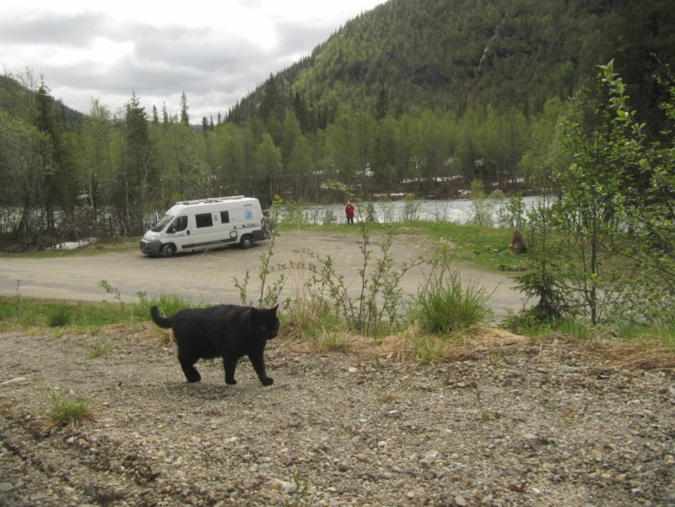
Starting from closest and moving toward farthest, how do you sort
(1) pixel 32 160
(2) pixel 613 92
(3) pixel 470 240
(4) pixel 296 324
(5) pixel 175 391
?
1. (5) pixel 175 391
2. (2) pixel 613 92
3. (4) pixel 296 324
4. (3) pixel 470 240
5. (1) pixel 32 160

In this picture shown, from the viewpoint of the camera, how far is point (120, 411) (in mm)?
4613

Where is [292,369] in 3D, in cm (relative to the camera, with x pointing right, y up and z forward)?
(-50, -129, 581)

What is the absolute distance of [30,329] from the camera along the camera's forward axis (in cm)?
1065

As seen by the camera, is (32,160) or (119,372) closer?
(119,372)

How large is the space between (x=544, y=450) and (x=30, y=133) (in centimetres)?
4441

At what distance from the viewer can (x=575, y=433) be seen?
12.2ft

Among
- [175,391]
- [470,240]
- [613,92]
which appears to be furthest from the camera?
[470,240]

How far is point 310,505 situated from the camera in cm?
305

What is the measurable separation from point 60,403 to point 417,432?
3056 millimetres

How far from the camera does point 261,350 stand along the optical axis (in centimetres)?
515

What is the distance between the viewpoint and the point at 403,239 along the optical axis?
29.0 metres

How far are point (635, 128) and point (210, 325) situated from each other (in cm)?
489

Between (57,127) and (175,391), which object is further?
(57,127)

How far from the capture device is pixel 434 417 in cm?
418

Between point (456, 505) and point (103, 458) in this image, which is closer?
point (456, 505)

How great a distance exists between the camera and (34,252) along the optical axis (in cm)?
3453

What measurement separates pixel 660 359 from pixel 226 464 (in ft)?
13.1

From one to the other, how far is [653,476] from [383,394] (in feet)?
7.26

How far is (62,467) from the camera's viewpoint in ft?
12.2

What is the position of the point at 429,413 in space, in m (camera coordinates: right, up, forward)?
(0.74, -1.30, 4.27)

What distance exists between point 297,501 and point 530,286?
19.1 ft

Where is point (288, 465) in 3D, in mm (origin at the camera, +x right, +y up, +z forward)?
(-326, -1421, 3525)
